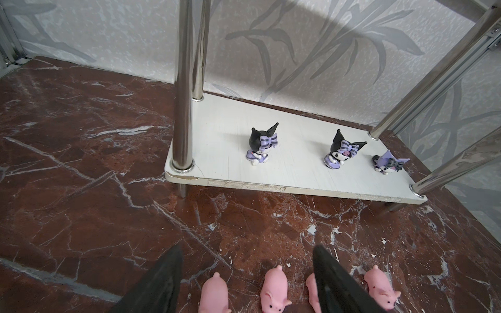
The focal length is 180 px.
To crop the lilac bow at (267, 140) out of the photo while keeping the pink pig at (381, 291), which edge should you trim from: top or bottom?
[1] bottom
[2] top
2
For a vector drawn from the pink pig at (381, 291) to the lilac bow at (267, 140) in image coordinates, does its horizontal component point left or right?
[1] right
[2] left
2
